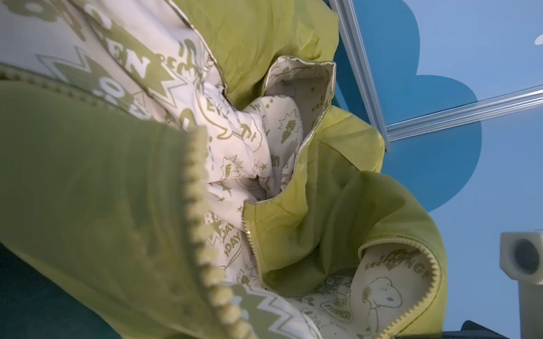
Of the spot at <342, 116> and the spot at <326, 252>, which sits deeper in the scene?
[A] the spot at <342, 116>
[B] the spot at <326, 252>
[A]
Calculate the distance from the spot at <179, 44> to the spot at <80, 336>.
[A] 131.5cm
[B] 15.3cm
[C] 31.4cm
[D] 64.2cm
[B]
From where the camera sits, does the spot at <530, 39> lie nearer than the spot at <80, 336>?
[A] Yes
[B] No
[B]
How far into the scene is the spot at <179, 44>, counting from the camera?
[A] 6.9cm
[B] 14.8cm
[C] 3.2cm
[B]
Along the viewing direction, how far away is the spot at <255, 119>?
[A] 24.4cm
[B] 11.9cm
[A]
